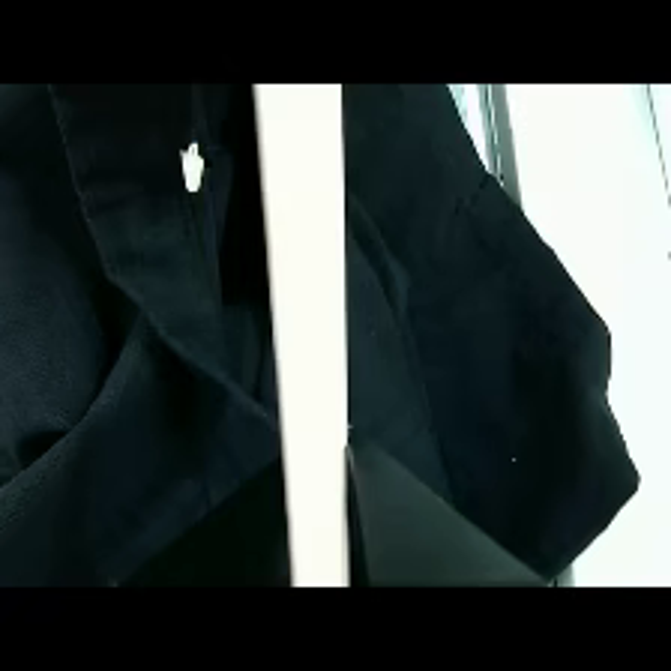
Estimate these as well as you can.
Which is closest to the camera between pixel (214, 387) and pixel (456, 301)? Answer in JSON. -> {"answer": "pixel (214, 387)"}
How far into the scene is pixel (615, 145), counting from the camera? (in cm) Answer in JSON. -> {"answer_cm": 36.0}
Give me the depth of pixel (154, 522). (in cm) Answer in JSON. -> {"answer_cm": 23.4}
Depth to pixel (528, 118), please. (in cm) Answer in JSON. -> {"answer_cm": 35.4}
